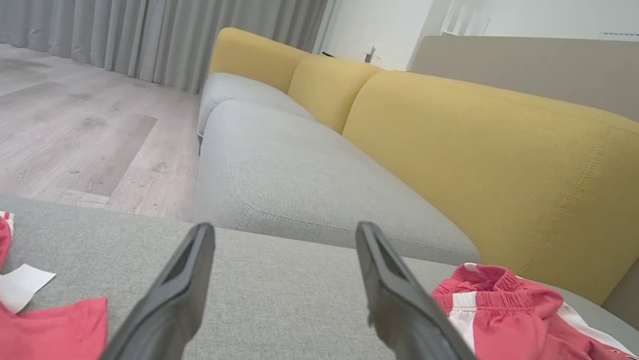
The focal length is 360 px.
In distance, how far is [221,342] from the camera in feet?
0.753

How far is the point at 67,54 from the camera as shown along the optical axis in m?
2.951

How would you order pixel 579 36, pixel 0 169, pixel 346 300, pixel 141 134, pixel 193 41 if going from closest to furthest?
pixel 346 300 → pixel 0 169 → pixel 579 36 → pixel 141 134 → pixel 193 41

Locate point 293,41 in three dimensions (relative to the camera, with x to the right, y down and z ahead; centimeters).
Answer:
(-25.6, -130.7, 348.8)

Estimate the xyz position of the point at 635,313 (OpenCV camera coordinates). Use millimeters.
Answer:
(699, 295, 815)

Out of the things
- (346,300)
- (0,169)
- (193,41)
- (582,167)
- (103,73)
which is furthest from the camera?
(193,41)

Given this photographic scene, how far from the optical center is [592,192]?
0.715 m

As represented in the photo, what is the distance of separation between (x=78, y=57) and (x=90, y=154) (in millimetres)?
2261

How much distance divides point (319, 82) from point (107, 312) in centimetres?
200.8

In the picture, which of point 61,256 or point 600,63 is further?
point 600,63

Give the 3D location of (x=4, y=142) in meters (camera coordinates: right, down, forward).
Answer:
(-1.136, -0.142, 1.175)

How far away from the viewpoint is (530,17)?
1643 millimetres

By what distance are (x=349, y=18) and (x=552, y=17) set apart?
157.1 centimetres

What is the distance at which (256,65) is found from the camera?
266.3 cm

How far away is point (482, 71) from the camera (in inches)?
57.50

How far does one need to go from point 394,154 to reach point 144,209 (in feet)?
2.774

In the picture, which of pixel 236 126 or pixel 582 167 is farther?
pixel 236 126

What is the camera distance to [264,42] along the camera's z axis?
8.767 feet

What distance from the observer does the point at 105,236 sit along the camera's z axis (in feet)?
0.989

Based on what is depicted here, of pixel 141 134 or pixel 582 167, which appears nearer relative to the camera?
pixel 582 167

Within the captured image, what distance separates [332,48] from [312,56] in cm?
56.8

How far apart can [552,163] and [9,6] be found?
3809mm

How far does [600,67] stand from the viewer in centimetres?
104.9
